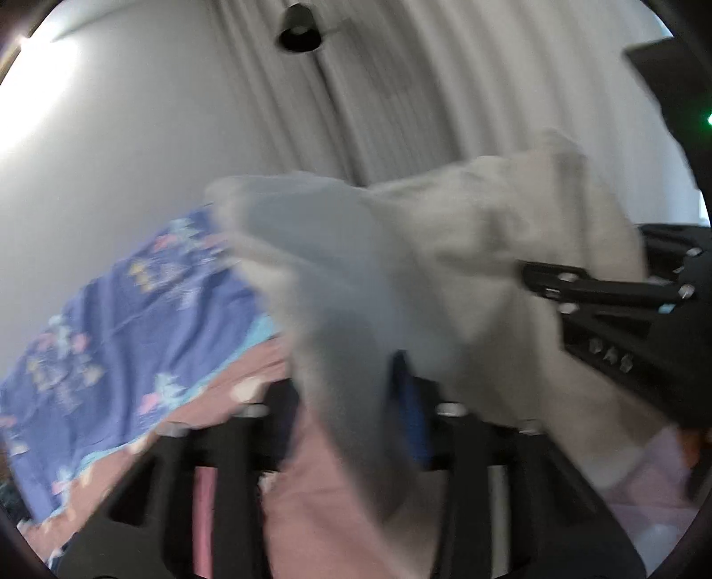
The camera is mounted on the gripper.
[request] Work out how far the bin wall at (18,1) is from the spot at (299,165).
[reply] I can't see the bin wall here.
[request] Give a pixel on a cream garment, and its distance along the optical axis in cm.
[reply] (445,267), 12.9 cm
